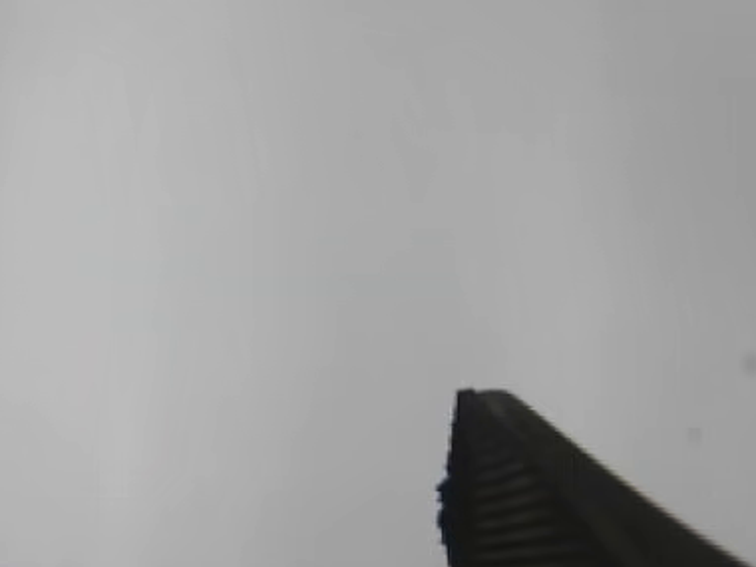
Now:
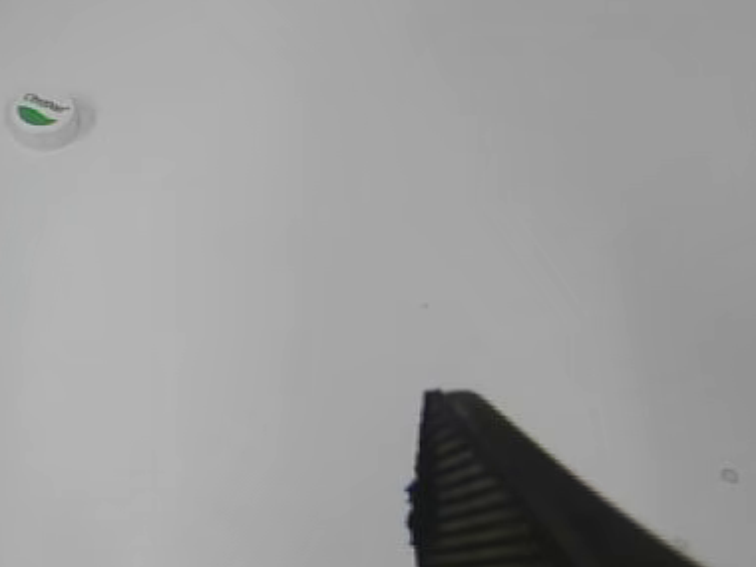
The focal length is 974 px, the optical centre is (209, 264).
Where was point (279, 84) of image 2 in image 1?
out of view
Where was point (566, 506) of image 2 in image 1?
on the gripper
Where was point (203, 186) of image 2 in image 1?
[185, 20]
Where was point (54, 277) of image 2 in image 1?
[13, 134]
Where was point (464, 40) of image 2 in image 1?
out of view
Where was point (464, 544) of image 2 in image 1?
on the gripper
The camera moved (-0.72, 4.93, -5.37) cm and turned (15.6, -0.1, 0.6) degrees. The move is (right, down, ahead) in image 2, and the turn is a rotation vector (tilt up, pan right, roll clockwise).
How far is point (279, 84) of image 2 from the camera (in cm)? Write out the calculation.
Match in image 1: out of view, so can't triangulate
Depth ≈ 51.2 cm
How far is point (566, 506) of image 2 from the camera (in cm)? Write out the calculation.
Match in image 1: it moves with the camera, so can't triangulate
Depth ≈ 9.0 cm
